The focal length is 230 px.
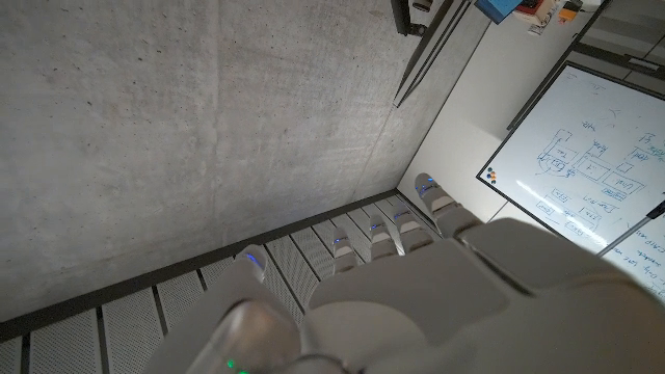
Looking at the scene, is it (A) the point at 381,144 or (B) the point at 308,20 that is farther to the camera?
(A) the point at 381,144

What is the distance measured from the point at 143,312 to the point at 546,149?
2382mm

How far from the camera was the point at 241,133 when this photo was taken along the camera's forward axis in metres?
1.040

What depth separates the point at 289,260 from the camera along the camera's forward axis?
150.8cm

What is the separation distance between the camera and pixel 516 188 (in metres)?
1.595

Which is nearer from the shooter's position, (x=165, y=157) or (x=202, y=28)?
(x=202, y=28)

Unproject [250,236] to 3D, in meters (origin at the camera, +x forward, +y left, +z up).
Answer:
(1.531, 0.550, -0.231)

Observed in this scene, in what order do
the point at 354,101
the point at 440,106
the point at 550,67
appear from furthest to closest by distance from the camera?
the point at 440,106 > the point at 550,67 > the point at 354,101

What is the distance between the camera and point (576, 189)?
1.381 m

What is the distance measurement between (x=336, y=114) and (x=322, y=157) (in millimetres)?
271

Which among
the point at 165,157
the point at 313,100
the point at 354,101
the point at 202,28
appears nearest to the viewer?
the point at 202,28

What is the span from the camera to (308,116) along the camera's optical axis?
122.3 centimetres

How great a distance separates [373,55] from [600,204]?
1507 mm

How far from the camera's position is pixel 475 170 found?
201.3 centimetres

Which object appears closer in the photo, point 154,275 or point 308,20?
point 308,20

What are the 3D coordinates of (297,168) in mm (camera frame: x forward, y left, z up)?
(1423, 222, 169)

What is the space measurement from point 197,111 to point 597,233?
216.2 cm

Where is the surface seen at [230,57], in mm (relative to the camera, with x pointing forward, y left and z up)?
(831, 373, 467)

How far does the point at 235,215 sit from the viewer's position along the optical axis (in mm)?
1323

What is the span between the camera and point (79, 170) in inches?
29.67

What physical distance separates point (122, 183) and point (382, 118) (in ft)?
4.873

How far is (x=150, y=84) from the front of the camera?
2.413 feet

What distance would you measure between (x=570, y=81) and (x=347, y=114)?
1292 millimetres
